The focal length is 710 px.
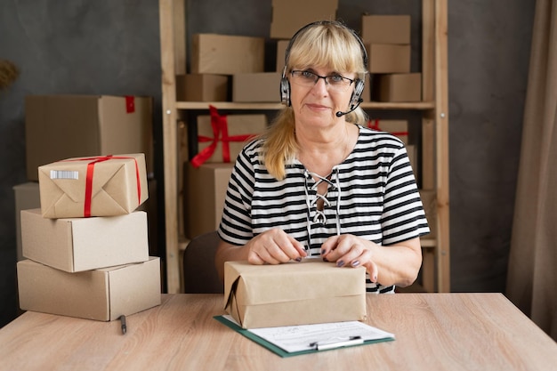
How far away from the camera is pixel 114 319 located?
154 cm

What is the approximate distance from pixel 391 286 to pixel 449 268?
1546 millimetres

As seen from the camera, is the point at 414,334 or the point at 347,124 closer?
the point at 414,334

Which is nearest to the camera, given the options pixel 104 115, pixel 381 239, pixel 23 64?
pixel 381 239

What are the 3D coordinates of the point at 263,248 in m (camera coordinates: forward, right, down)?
(1.53, -0.03, 0.14)

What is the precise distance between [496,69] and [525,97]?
20 centimetres

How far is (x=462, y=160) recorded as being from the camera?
350 centimetres

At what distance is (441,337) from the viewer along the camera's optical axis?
1392mm

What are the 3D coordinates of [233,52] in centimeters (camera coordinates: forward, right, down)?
(306, -19, -57)

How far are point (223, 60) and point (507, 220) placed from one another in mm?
1614

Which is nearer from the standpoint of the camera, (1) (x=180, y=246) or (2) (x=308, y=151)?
(2) (x=308, y=151)

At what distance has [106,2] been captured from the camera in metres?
3.40

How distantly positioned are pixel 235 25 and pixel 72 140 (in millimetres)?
978

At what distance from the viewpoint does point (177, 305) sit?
165 cm

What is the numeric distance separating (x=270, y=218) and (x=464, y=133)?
1.81 m

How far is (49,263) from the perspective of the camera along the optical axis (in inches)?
62.0

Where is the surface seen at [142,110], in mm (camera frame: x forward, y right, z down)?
(3189, -607, -334)

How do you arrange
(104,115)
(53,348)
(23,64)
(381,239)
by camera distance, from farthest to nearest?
(23,64)
(104,115)
(381,239)
(53,348)

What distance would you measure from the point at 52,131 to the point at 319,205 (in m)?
1.52

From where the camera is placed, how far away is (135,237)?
159 centimetres

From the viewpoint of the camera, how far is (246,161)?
204cm

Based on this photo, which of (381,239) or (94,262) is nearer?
(94,262)

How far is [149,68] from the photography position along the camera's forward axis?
345cm
